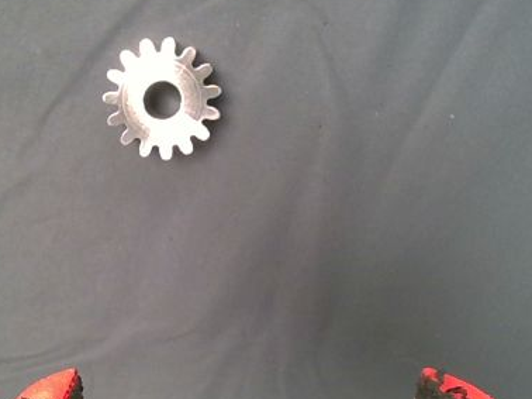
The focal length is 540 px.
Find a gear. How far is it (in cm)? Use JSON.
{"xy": [156, 66], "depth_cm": 23.7}
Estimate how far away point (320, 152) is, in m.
0.257
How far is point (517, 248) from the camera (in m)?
0.268
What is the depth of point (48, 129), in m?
0.258
